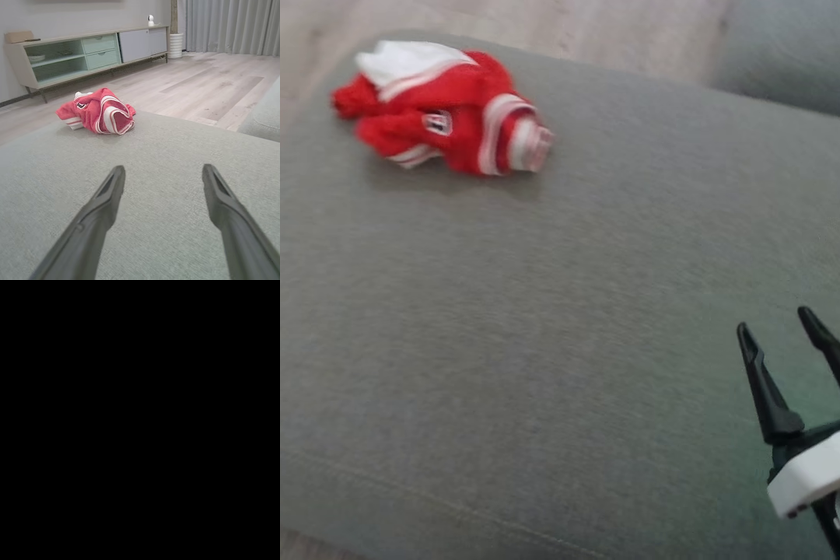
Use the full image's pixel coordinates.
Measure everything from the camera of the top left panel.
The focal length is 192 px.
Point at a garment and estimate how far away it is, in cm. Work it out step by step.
Pixel: (98, 111)
Edge pixels: (95, 133), (96, 90)
Span in pixels = √((96 − 95)² + (133 − 90)²) = 43 px
Physical span ≈ 9.2 cm
Depth = focal length × physical span ÷ span in pixels = 192 × 9.2 ÷ 43 = 41.1 cm
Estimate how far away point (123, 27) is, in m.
2.525
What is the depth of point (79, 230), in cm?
6.7
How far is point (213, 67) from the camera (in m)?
2.535
